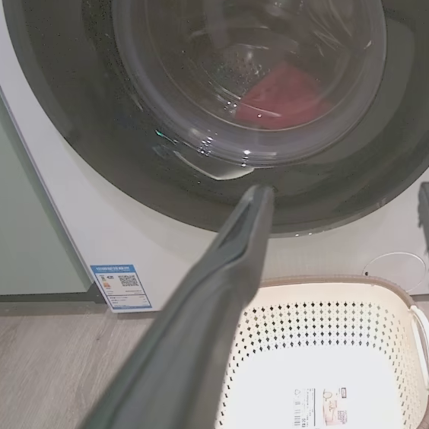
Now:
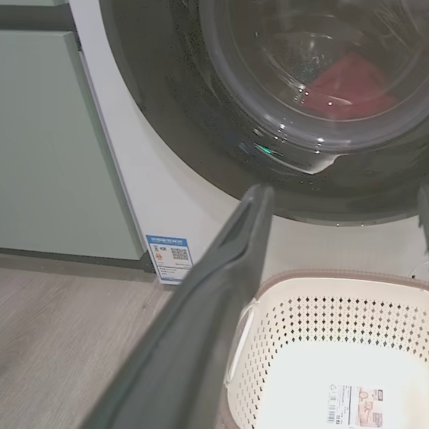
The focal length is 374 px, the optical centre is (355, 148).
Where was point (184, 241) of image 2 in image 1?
[131, 267]
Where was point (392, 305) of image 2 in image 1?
[347, 304]
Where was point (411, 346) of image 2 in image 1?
[370, 341]
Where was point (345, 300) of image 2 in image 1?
[301, 305]
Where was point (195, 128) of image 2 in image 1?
[126, 152]
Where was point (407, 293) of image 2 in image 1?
[362, 290]
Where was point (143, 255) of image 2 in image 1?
[90, 286]
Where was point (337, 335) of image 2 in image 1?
[297, 340]
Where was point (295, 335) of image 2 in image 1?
[255, 347]
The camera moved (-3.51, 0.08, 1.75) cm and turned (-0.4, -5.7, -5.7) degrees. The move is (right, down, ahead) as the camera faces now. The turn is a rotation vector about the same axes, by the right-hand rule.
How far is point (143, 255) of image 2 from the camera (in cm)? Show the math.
In image 1: (90, 286)
Lens distortion: too large to triangulate
Depth ≈ 64.5 cm
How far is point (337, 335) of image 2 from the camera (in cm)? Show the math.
In image 1: (297, 340)
Lens distortion: small
Corrected for the turn = (297, 340) rotated by (0.4, 5.7, 5.7) degrees = (316, 330)
Parallax in x = 316 − 337 = -21 px
Pixels from centre = 316 − 355 = -39 px
Depth = (focal length × move right − pixels from centre × move ahead) / parallax = (374 × (-3.51) − (-39) × 1.75) / (-21) = (-1312.74 − (-68.25)) / (-21) = -1244.49 / (-21) = 59.3 cm
